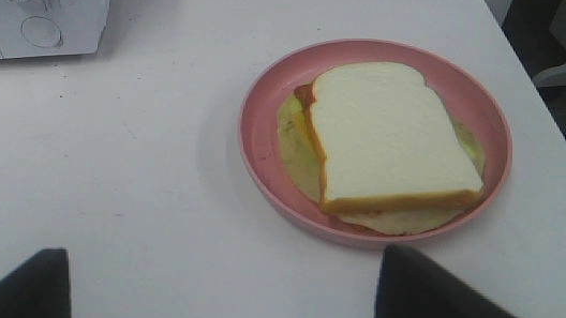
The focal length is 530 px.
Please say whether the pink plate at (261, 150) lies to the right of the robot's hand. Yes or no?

Yes

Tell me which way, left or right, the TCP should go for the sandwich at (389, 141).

right

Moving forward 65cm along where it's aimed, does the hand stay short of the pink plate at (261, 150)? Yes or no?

No

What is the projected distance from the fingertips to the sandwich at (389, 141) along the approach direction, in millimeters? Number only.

261

